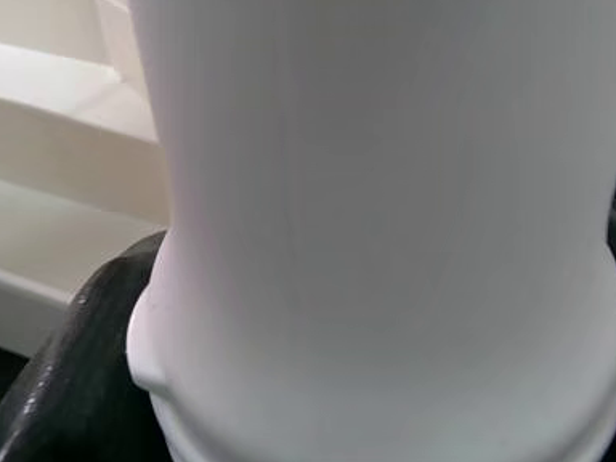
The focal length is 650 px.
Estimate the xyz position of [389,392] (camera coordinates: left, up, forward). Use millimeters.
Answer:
(-7, -13, 56)

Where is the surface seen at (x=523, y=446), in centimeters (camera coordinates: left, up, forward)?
(-1.8, -1.8, 5.7)

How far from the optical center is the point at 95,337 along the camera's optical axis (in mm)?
63

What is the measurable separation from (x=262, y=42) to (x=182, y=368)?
0.030 metres

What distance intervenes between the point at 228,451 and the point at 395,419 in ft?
0.049

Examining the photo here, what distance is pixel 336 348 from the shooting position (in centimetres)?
5.6

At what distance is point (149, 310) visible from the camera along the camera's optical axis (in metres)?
0.064

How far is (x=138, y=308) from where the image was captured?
0.217 ft

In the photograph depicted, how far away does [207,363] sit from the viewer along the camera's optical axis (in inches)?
2.33

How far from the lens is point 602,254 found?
64 millimetres

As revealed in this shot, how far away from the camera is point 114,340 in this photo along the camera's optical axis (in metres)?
0.062

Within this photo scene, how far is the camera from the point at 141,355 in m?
0.062

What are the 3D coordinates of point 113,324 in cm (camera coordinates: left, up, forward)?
(1.9, -0.9, 6.3)

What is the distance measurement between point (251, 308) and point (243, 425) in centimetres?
1.1

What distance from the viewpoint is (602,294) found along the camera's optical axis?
63 mm
